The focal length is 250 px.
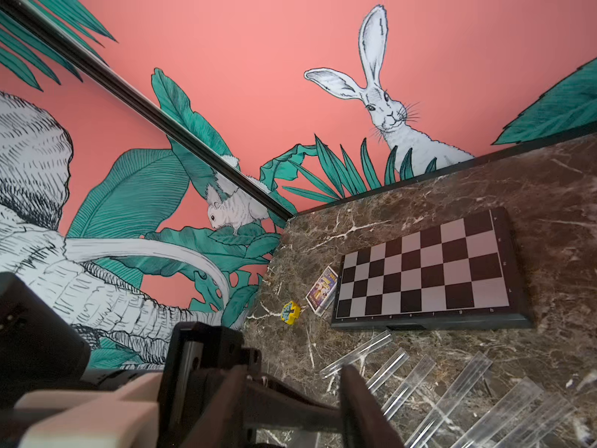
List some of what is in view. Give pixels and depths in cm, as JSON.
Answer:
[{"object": "chessboard", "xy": [424, 267], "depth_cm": 38.1}]

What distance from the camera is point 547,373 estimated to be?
25.4 centimetres

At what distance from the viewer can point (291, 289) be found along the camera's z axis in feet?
2.20

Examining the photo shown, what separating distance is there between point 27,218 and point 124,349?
369 mm

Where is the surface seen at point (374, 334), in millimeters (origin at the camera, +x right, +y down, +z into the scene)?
(127, 172, 419)

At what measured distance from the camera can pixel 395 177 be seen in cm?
59.4

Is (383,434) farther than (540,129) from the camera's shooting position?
No

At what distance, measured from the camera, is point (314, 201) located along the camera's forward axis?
0.82 m

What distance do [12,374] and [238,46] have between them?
0.54 meters

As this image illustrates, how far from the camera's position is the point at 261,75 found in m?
0.52

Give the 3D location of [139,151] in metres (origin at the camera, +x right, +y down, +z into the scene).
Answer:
(-0.462, -0.196, 0.718)

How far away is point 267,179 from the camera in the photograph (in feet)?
2.70

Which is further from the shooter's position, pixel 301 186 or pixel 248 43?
pixel 301 186

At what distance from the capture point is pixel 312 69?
1.528 feet

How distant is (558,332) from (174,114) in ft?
2.94

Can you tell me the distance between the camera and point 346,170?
64.5cm

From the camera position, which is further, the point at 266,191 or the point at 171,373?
the point at 266,191

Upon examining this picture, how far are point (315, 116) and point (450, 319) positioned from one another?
428 mm
